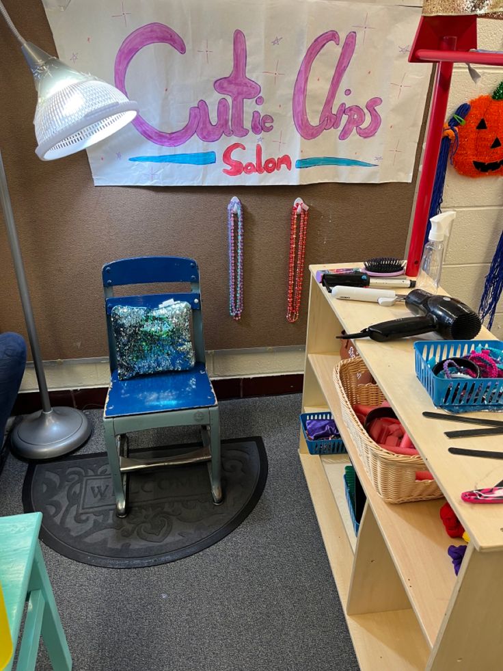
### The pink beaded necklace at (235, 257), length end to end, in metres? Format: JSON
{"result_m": 0.39}

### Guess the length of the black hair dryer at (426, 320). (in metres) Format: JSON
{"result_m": 0.30}

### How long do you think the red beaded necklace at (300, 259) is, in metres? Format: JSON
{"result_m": 0.39}

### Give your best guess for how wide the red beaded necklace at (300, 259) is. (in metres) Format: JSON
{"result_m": 0.04}

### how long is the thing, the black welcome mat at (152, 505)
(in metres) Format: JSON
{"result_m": 0.69}

